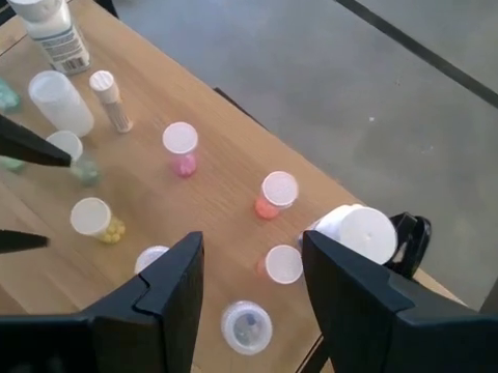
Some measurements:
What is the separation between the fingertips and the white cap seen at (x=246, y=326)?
Around 132 millimeters
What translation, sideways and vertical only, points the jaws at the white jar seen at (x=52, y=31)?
158 millimeters to the left; 80 millimeters up
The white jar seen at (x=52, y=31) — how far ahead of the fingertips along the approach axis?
Around 212 millimeters
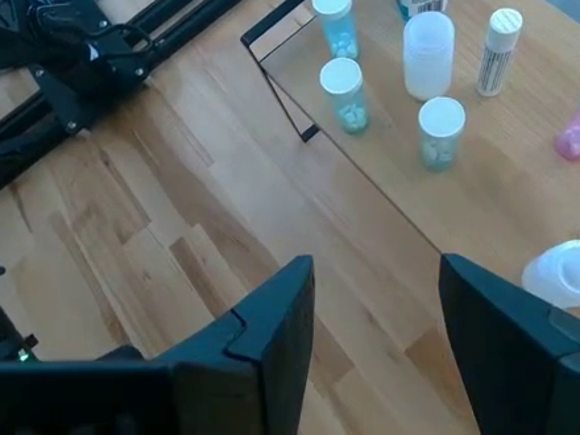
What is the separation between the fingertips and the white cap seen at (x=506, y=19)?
Around 204 millimeters
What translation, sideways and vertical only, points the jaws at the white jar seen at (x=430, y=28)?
44 millimeters to the right; 62 millimeters up
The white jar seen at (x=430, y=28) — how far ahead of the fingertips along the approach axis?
Around 193 millimeters
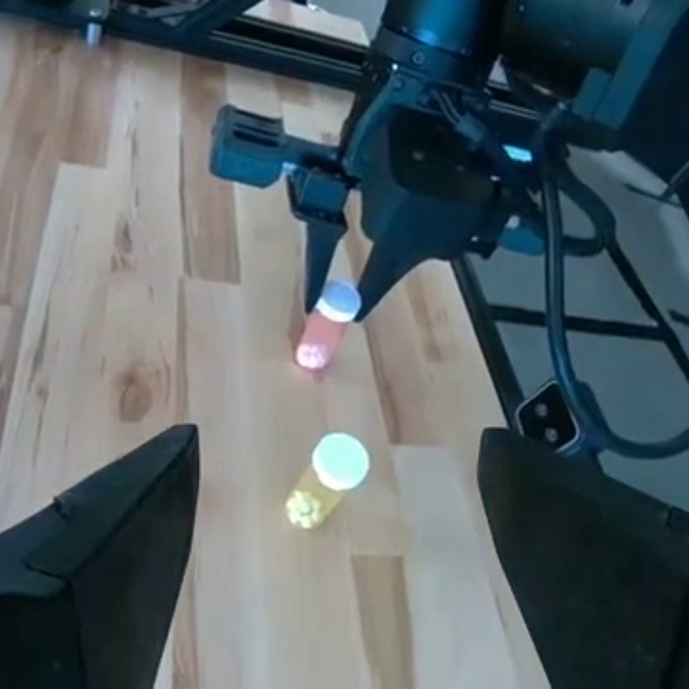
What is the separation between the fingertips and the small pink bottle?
Around 258 millimeters
